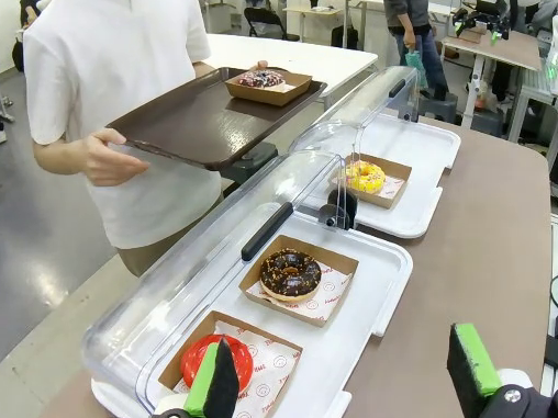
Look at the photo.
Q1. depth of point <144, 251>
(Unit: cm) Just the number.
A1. 83.4

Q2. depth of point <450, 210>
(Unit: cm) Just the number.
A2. 74.2

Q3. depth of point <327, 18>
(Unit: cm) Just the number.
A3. 342.0

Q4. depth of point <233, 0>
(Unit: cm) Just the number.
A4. 405.5

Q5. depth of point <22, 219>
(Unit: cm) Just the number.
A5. 212.0

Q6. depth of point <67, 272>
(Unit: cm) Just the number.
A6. 180.4

